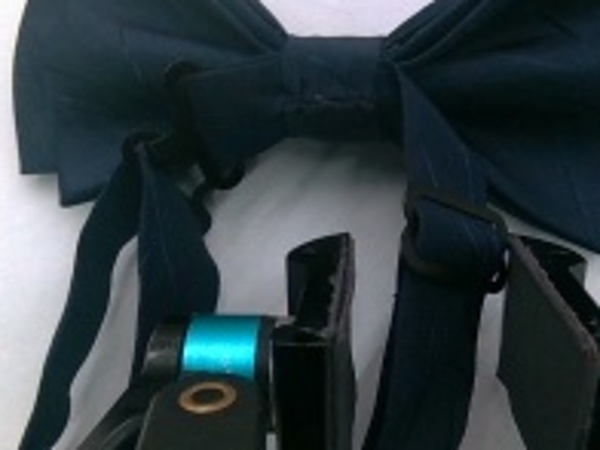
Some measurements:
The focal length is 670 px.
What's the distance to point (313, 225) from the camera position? Roughly 12.1 centimeters
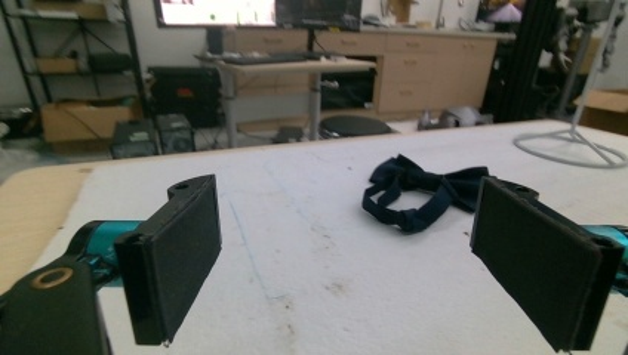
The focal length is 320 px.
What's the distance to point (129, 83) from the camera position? Roughly 265.7 centimeters
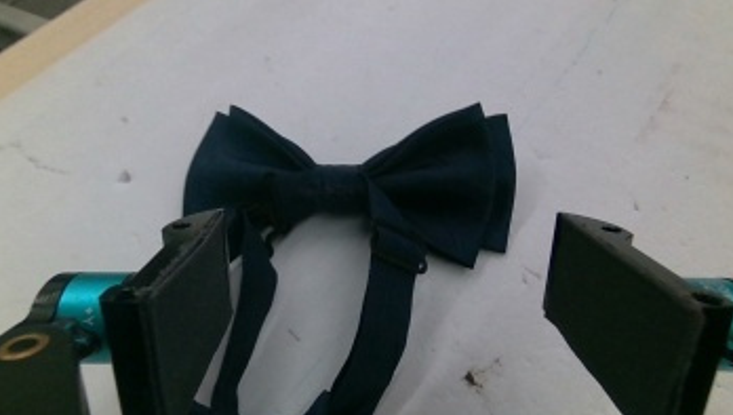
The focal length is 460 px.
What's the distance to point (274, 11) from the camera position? Roughly 23.6 centimeters
